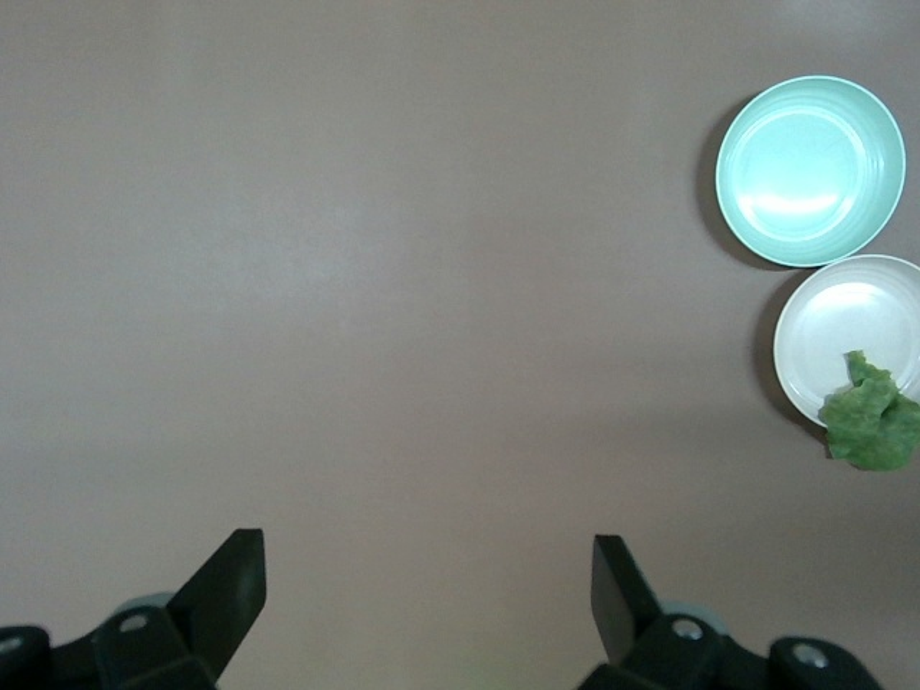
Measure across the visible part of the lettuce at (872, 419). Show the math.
Physical span ≈ 10.5 cm
Opposite edges: (853, 463), (892, 378)
Span in pixels = sqrt((892 - 853)^2 + (463 - 378)^2) = 94 px
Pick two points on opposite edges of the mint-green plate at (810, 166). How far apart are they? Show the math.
Physical span ≈ 19.7 cm
Opposite edges: (810, 76), (810, 265)
Span in pixels = 265 - 76 = 189 px
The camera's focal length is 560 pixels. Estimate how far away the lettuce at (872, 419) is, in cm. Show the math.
Depth = focal length * physical span / span in pixels = 560 * 10.5 / 94 = 62.6 cm
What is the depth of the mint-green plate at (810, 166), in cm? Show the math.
Depth = focal length * physical span / span in pixels = 560 * 19.7 / 189 = 58.4 cm
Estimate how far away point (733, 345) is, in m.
0.635
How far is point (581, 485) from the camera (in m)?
0.658
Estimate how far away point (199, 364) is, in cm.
65.8
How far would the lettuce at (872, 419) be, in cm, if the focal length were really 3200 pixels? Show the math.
Depth = focal length * physical span / span in pixels = 3200 * 10.5 / 94 = 357.4 cm
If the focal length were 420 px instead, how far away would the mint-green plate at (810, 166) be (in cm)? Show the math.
Depth = focal length * physical span / span in pixels = 420 * 19.7 / 189 = 43.8 cm
